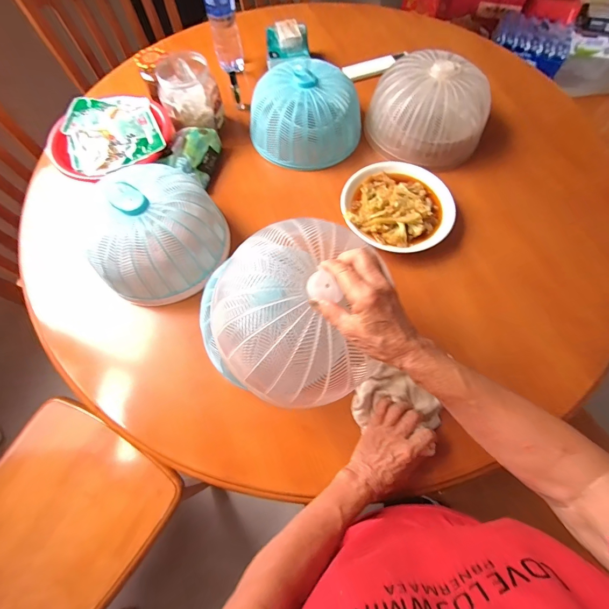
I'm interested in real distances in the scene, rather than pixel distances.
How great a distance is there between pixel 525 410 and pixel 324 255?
24.8cm

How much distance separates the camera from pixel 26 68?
1.437 m

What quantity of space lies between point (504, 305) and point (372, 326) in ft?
1.228

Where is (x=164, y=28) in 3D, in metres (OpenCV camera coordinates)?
(-0.446, -0.879, 1.071)

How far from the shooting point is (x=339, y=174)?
2.303 ft

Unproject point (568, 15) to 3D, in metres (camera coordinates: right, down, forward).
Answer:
(1.277, -1.399, 1.629)

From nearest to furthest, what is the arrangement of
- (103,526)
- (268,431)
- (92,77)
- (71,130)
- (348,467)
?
(348,467)
(268,431)
(71,130)
(103,526)
(92,77)

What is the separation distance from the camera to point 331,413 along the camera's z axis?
521mm

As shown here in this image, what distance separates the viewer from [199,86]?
67.3 cm

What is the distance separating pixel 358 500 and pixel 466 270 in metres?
0.420

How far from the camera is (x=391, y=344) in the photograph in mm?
313

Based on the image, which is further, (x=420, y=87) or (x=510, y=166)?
(x=510, y=166)

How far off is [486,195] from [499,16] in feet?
5.901

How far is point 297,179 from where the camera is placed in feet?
2.291

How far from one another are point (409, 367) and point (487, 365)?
0.996 feet

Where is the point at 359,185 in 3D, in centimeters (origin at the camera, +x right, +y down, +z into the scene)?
(10.6, -23.1, 65.4)

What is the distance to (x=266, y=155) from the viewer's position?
27.82 inches

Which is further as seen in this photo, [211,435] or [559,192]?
[559,192]

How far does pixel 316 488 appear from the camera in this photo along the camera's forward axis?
1.575 feet

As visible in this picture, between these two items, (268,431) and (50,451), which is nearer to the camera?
(268,431)

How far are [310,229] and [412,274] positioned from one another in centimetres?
26.2

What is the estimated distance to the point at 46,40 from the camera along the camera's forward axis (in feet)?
3.009

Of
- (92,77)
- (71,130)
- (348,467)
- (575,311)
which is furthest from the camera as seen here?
(92,77)
